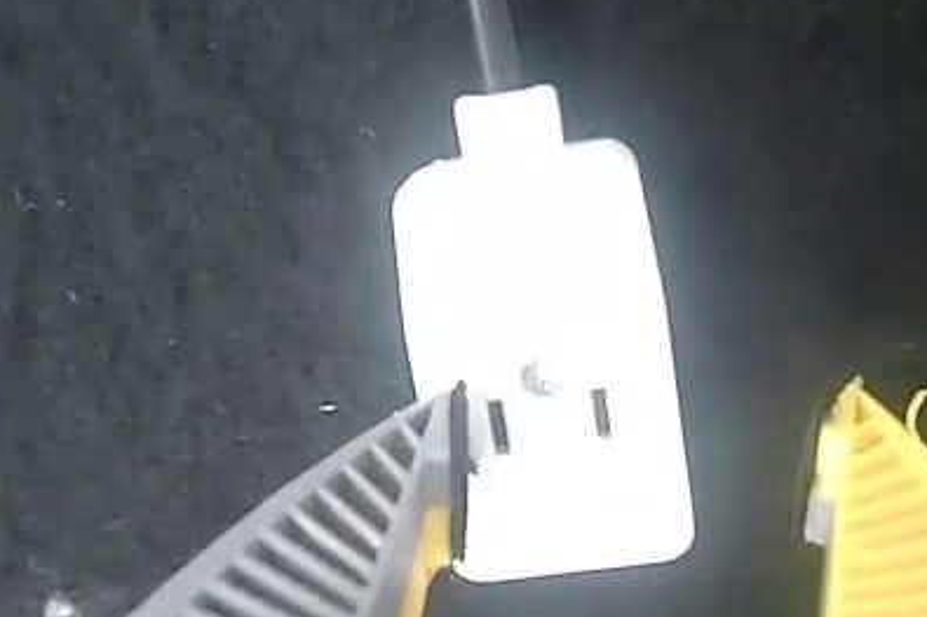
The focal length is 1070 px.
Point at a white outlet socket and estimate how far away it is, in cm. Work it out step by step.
Pixel: (536, 338)
Endpoints: (501, 93), (572, 571)
Span in pixels = √((572 − 501)² + (571 − 93)²) = 483 px
Real span ≈ 5.8 cm
Depth = focal length × real span ÷ span in pixels = 1070 × 5.8 ÷ 483 = 12.8 cm
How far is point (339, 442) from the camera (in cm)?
15.0
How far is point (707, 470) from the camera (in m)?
0.148
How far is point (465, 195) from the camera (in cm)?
12.9
